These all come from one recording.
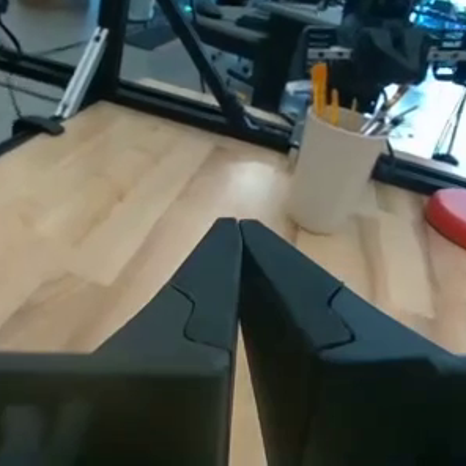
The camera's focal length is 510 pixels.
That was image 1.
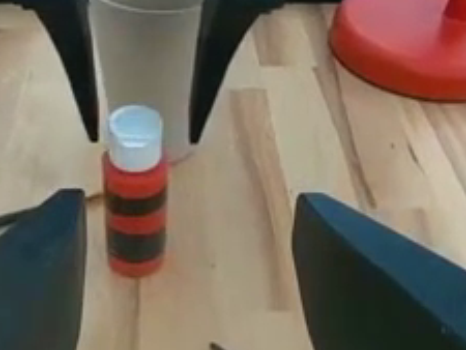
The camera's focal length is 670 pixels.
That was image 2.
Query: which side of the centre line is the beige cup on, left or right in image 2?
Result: left
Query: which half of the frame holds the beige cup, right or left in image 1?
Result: right
